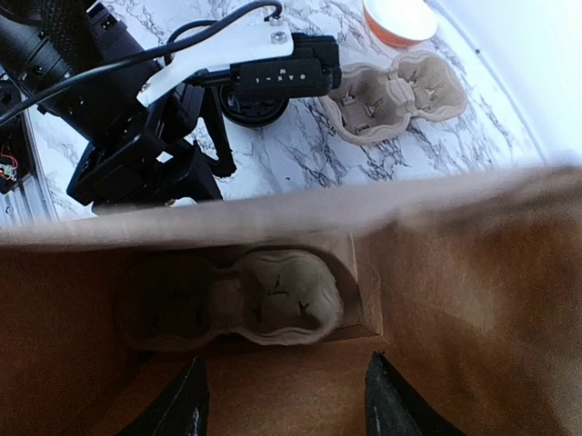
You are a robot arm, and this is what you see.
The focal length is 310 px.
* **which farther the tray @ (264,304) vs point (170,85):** the tray @ (264,304)
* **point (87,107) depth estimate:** 12.1 centimetres
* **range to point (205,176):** 14.9 centimetres
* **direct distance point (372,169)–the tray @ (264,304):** 21.5 centimetres
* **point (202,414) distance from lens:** 8.4 centimetres
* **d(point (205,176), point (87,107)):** 6.8 centimetres
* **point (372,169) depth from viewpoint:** 37.9 centimetres
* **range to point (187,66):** 12.0 centimetres
